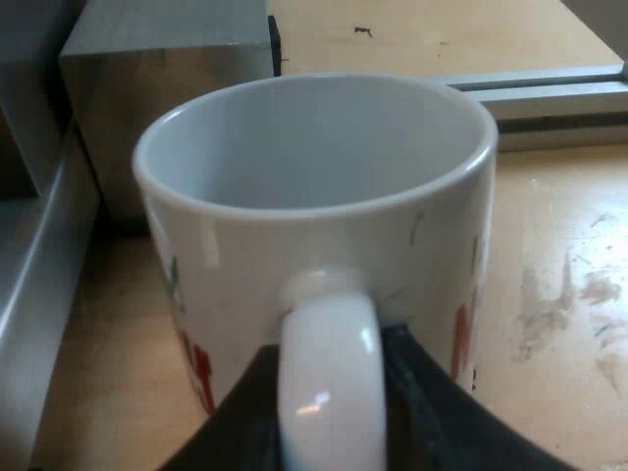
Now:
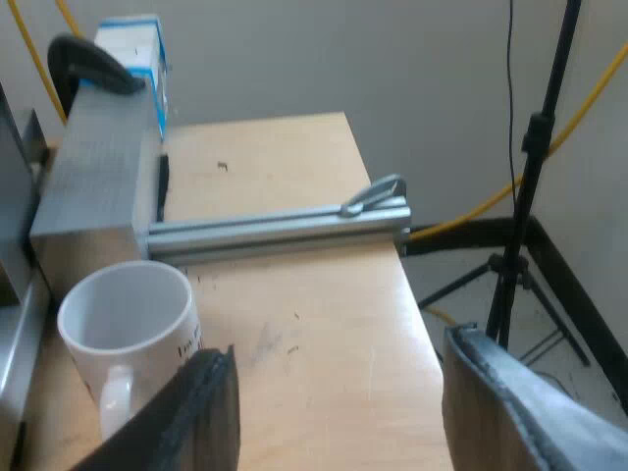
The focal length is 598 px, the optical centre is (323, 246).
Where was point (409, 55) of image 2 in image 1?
out of view
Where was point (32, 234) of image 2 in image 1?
[66, 55]
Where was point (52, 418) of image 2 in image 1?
[99, 447]
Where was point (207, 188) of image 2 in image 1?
[345, 58]
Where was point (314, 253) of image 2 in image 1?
[565, 152]
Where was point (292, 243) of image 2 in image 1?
[529, 131]
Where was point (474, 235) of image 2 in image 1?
hidden
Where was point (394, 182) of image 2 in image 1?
out of view
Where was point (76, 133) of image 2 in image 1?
out of view
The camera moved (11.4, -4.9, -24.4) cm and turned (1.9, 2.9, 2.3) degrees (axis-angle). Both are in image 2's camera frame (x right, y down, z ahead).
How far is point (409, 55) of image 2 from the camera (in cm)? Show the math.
Match in image 1: out of view, so can't triangulate
Depth by eye ≈ 131.4 cm
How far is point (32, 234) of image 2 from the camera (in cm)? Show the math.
Match in image 1: (66, 55)
Lens distortion: small
Corrected for the turn = (66, 55) rotated by (-1.9, -2.9, -2.3) degrees = (25, 84)
Parallax in y = 84 - 234 = -150 px
Pixels from centre = 84 - 246 = -162 px
Depth = (focal length × move down - pixels from centre × move ahead) / parallax = (598 × (-4.9) - (-162) × (-24.4)) / (-150) = (-2930.2 - 3952.8) / (-150) = -6883 / (-150) = 45.9 cm
